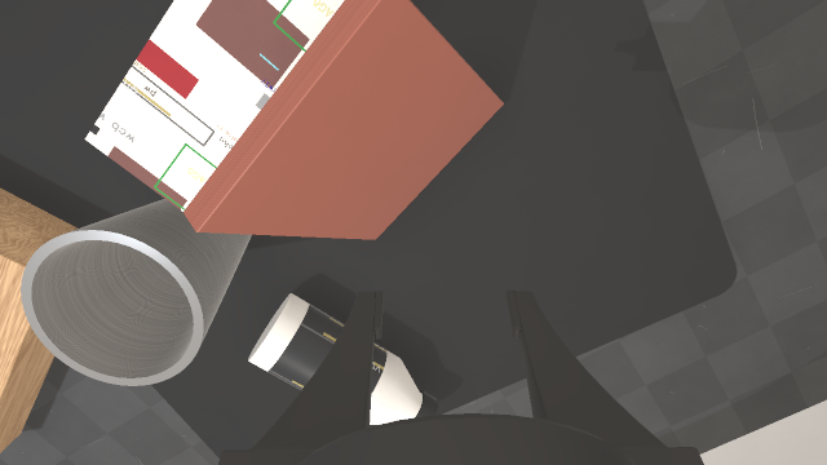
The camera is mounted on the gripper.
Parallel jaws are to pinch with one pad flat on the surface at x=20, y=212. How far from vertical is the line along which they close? 90°
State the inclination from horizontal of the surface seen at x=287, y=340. 31°
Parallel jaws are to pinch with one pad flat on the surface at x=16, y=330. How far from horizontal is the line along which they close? 90°
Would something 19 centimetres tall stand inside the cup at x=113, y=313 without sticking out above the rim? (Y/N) N
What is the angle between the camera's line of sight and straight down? 22°
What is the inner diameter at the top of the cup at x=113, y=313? 7 centimetres
